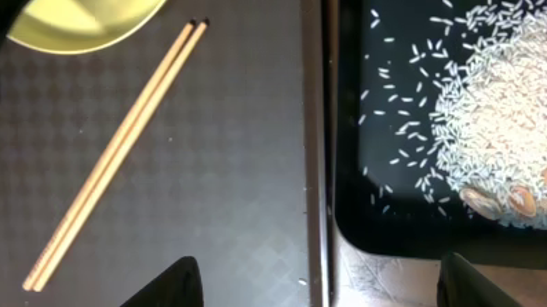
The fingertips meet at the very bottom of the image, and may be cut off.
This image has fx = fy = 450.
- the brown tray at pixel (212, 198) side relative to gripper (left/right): Left
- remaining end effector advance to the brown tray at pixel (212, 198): 185 mm
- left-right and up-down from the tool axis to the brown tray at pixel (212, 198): 68 mm to the left, 98 mm down
